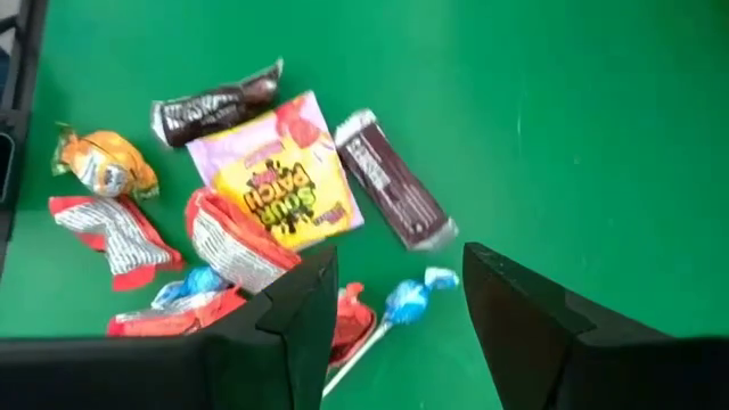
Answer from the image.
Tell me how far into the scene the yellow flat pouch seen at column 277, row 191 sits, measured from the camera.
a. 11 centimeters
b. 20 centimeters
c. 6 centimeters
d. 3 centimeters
b
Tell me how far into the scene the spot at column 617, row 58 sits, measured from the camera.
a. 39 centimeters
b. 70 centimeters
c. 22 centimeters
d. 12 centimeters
c
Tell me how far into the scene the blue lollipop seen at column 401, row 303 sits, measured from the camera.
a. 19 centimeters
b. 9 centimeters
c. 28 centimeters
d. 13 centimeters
a
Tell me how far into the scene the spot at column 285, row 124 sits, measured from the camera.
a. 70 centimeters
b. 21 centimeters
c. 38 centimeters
b
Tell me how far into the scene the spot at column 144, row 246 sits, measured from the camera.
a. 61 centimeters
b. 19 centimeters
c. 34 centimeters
b
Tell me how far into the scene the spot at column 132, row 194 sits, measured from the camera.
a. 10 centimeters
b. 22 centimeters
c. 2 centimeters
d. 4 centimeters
b
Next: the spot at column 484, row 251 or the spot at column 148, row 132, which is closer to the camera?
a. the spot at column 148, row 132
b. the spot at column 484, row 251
b
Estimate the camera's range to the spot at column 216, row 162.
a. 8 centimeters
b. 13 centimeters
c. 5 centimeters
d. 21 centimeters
d
